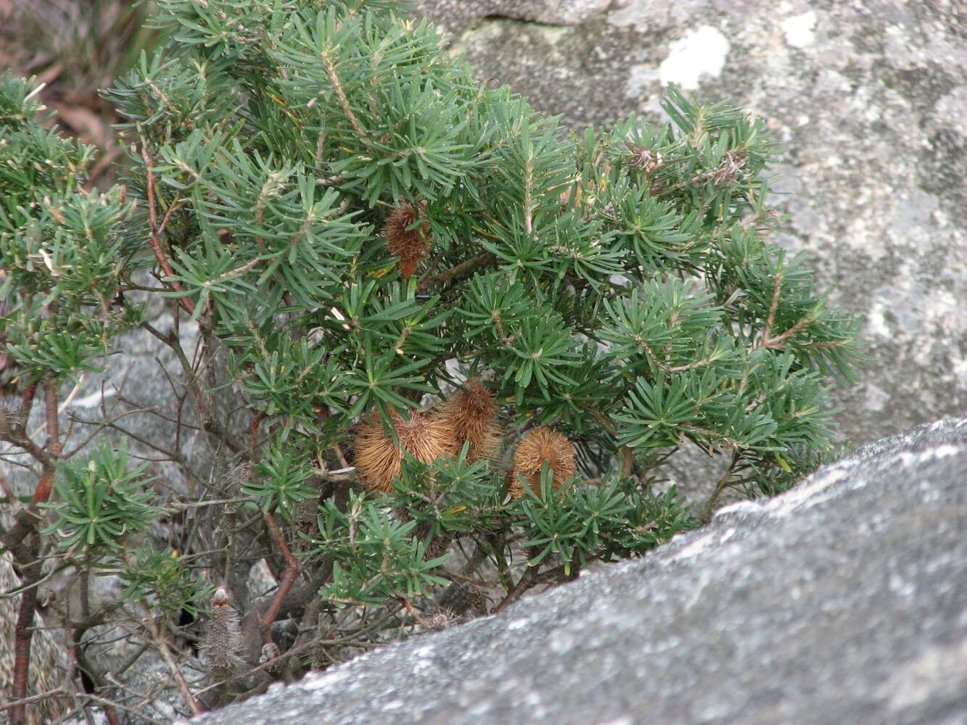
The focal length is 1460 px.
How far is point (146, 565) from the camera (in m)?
1.215
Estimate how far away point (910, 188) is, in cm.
170.7
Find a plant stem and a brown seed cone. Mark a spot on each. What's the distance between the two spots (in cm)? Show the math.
Plant stem: pixel (717, 491), depth ~ 128.8 cm
Brown seed cone: pixel (391, 457), depth ~ 119.4 cm
Offset across the image ~ 28.4 cm
Depth offset = 128.8 - 119.4 = 9.4 cm
Straight-line distance = sqrt(offset across the image**2 + depth offset**2) = sqrt(28.4**2 + 9.4**2) = 29.9 cm
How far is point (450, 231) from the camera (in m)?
1.179
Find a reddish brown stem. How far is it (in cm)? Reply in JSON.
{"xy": [157, 234], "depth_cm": 116.0}
